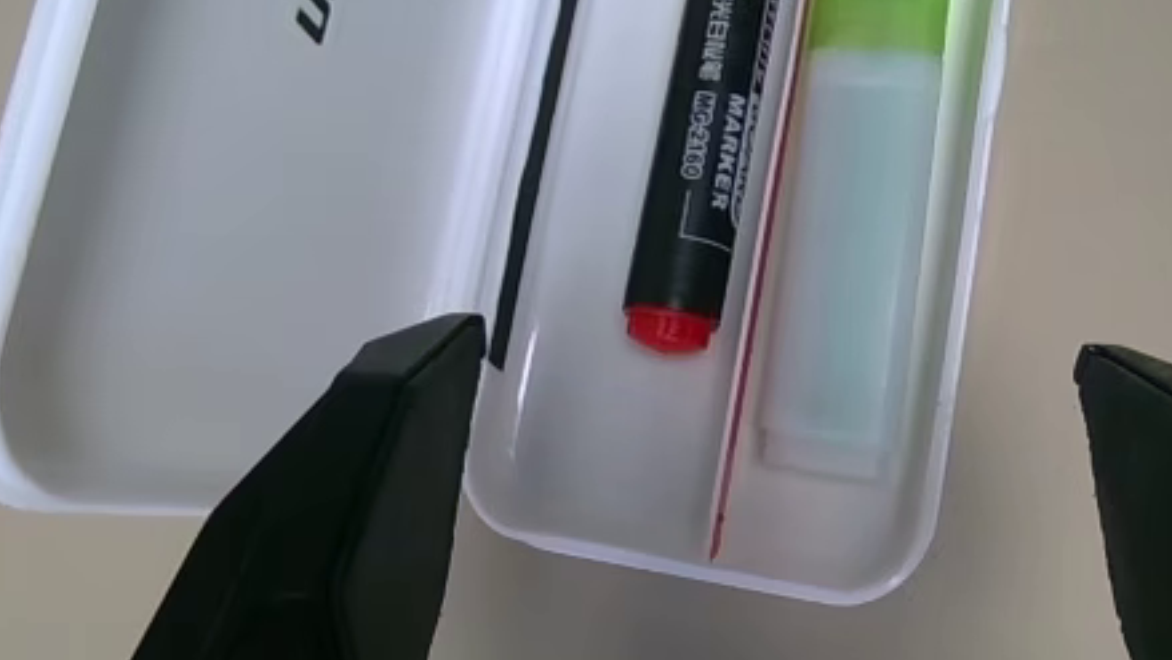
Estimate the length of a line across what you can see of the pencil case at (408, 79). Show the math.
True size ≈ 15.5 cm
Endpoints: (28, 34), (988, 149)
Apparent size = √((988 − 28)² + (149 − 34)²) = 967 px
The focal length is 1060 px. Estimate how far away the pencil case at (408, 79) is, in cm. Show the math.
Distance = focal length × true size ÷ apparent size = 1060 × 15.5 ÷ 967 = 17.0 cm
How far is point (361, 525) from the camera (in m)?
0.084
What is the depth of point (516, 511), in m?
0.198
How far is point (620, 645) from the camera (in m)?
0.195
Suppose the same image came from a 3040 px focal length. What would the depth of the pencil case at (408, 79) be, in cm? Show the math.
Distance = focal length × true size ÷ apparent size = 3040 × 15.5 ÷ 967 = 48.7 cm
